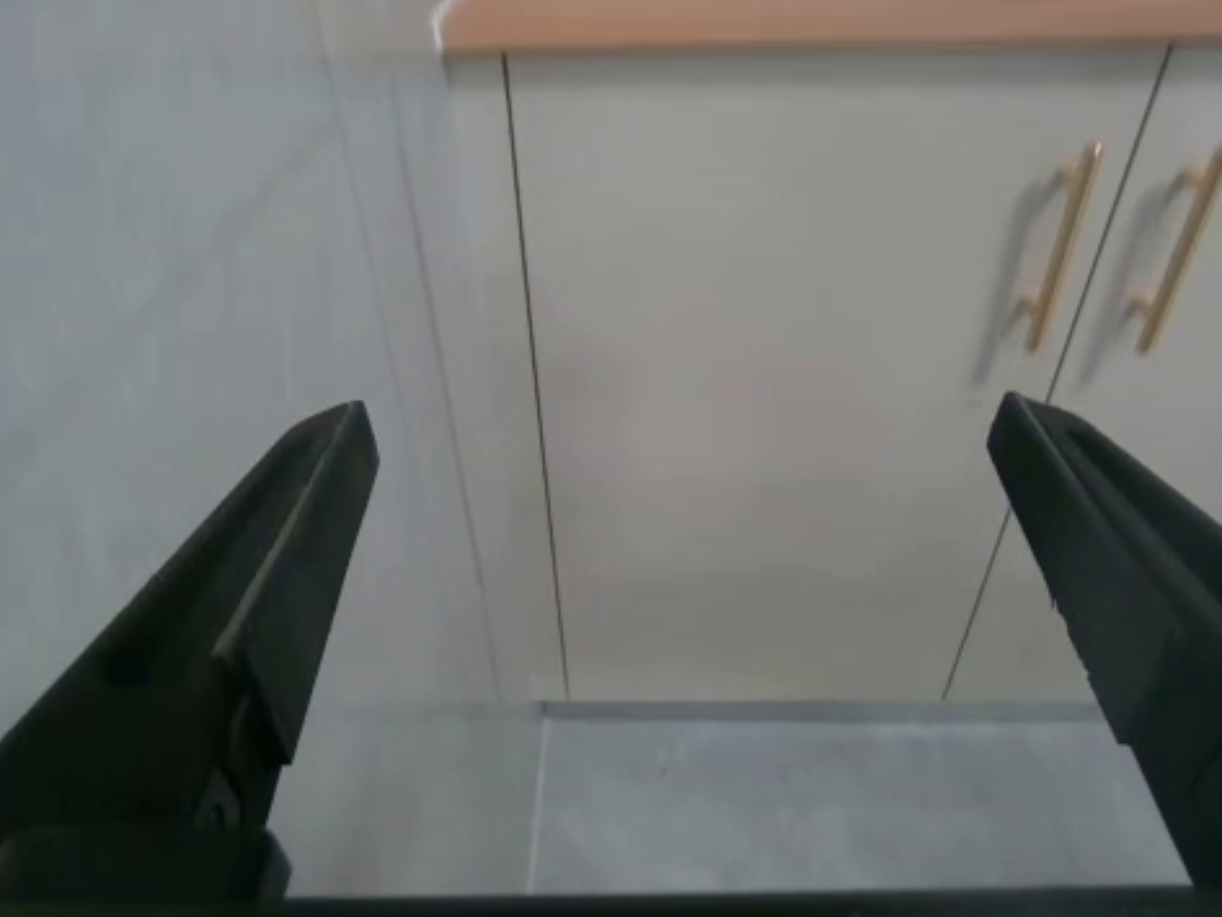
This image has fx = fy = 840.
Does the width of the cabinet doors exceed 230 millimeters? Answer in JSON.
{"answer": true}
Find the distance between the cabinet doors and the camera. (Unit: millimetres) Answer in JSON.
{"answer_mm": 613}
